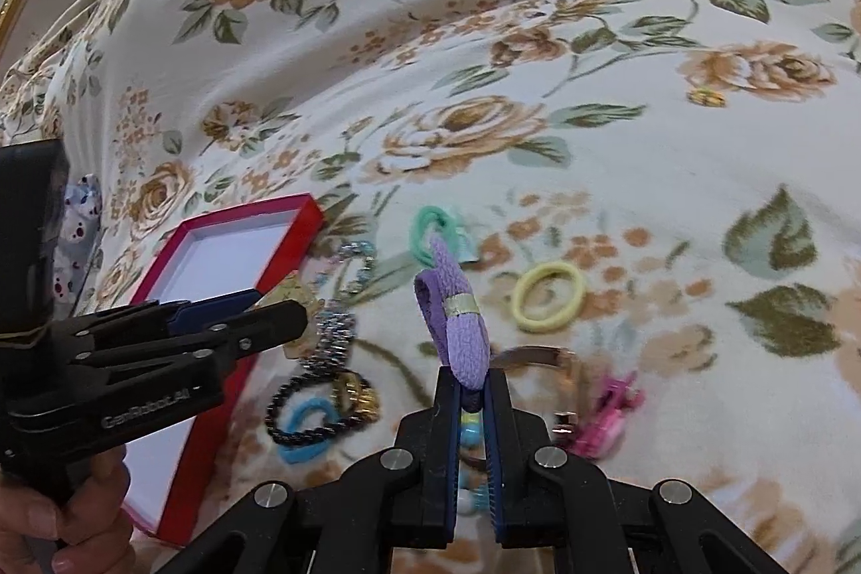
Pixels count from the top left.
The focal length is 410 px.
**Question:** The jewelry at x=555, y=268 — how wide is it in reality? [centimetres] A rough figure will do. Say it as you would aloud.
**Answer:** Four centimetres

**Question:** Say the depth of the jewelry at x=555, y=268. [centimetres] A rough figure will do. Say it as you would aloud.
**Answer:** Twenty-one centimetres

